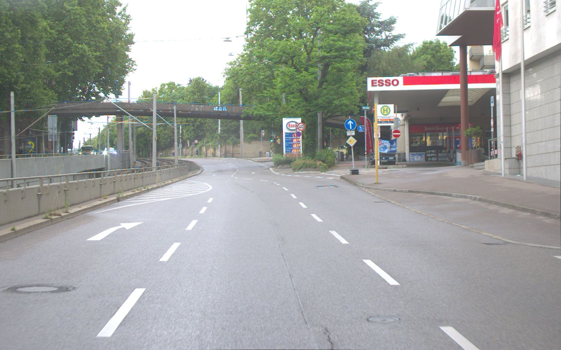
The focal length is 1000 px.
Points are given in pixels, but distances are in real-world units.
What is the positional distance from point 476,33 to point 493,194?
19903mm

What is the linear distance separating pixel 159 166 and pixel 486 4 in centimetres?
1774

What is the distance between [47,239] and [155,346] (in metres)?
10.6

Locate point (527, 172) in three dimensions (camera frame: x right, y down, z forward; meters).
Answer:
(10.47, 0.05, 42.14)

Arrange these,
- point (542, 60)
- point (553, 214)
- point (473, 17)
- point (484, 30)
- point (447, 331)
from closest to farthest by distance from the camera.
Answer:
point (447, 331) → point (553, 214) → point (542, 60) → point (473, 17) → point (484, 30)

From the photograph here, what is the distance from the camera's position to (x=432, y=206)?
29745 millimetres

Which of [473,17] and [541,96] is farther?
[473,17]

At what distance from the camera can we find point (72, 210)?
79.8 feet

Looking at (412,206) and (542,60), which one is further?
(542,60)

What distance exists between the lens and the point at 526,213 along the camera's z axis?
25536 millimetres

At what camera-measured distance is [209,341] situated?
8.28 m

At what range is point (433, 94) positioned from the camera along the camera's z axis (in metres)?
76.8

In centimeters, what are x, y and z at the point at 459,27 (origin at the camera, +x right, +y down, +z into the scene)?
(873, -693, 4842)

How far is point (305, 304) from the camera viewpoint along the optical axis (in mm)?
10364

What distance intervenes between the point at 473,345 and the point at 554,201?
67.2 ft

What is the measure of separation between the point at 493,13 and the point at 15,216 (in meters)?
29.6

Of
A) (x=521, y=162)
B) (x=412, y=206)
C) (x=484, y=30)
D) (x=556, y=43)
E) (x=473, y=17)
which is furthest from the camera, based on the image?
(x=484, y=30)

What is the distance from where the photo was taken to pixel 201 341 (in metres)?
8.35

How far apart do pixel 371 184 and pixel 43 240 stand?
85.2 ft

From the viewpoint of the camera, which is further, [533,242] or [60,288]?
[533,242]

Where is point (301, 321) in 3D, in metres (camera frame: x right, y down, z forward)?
(0.21, 1.39, 9.30)

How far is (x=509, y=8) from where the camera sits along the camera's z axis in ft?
133

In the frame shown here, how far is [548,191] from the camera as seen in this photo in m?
31.6
